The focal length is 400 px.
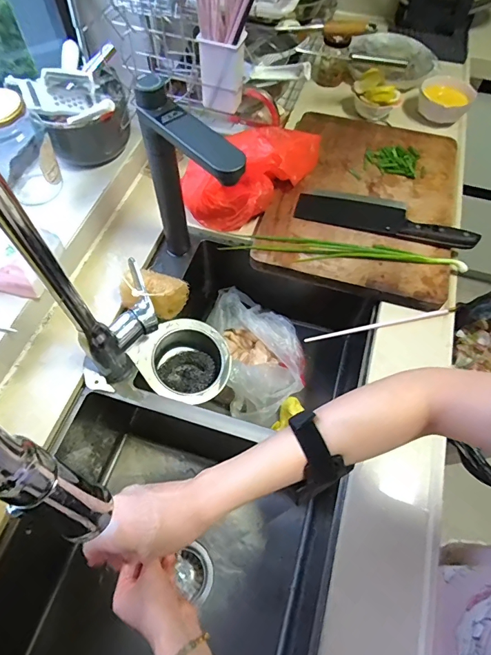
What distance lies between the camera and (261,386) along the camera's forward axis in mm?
717

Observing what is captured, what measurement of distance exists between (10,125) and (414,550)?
77.0cm

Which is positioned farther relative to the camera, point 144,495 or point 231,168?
point 231,168

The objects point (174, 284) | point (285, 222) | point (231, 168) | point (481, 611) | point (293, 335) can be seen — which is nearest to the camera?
point (481, 611)

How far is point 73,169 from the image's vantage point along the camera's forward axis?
69.7 cm

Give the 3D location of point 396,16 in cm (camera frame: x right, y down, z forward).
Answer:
(40.2, -82.5, 106.9)

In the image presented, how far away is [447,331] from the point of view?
0.61 meters

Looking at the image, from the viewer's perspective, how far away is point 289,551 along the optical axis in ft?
2.19

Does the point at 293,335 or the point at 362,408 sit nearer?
the point at 362,408

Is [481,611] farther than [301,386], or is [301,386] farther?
[301,386]

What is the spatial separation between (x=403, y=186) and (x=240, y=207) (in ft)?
1.02

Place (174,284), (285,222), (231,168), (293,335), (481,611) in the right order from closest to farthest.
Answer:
1. (481,611)
2. (231,168)
3. (174,284)
4. (285,222)
5. (293,335)

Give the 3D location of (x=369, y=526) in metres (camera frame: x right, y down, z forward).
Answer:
(0.149, 0.239, 0.483)

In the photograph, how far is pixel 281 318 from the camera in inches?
31.50

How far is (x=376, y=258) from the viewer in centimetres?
64.5

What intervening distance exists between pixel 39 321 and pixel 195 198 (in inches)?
12.30

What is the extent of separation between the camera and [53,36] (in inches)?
29.37

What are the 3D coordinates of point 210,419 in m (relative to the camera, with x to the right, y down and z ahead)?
(-0.049, 0.128, 0.561)

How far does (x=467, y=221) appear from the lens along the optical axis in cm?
156.1

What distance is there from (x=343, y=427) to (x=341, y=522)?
0.704 feet

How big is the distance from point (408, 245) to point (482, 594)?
494 mm

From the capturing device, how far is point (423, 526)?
1.590 ft

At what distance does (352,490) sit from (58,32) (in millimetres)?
911
